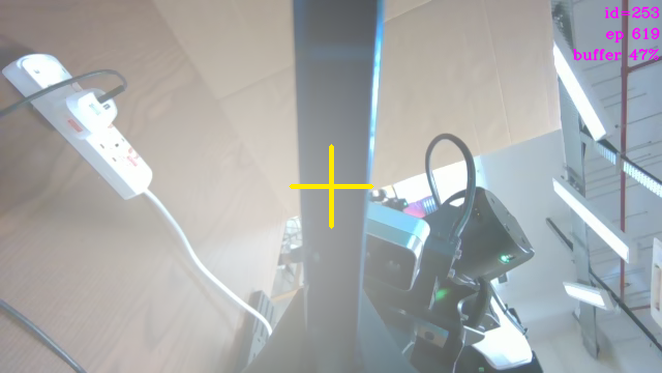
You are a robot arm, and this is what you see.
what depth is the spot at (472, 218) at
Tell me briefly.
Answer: 0.257 m.
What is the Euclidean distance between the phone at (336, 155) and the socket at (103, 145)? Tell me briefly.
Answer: Approximately 0.512 m.
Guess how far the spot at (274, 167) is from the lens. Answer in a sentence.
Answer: It's about 0.974 m away.
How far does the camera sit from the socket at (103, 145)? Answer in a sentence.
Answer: The depth is 0.453 m.
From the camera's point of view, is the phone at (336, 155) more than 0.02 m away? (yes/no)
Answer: yes
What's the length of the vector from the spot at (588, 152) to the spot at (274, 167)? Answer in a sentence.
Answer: The distance is about 3.660 m.
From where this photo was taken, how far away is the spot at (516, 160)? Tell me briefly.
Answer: 3.587 m from the camera.
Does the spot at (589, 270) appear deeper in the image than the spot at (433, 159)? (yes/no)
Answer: yes
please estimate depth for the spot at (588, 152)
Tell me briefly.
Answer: Approximately 3.371 m.
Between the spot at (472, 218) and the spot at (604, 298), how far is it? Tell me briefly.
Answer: Somewhere around 5.117 m.
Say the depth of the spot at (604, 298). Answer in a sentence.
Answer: That's 4.034 m.
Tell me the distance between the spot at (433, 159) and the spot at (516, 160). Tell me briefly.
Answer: Close to 3.159 m.
